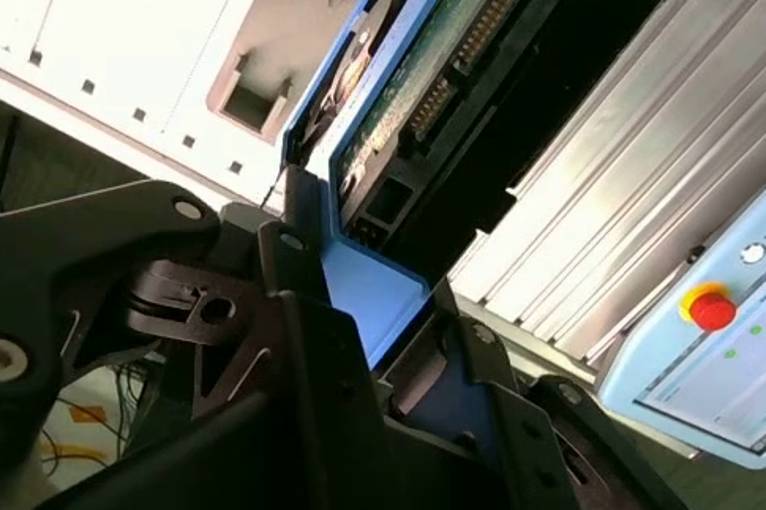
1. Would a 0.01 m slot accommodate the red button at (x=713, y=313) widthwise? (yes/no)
No.
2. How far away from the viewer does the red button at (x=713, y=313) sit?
465 mm.
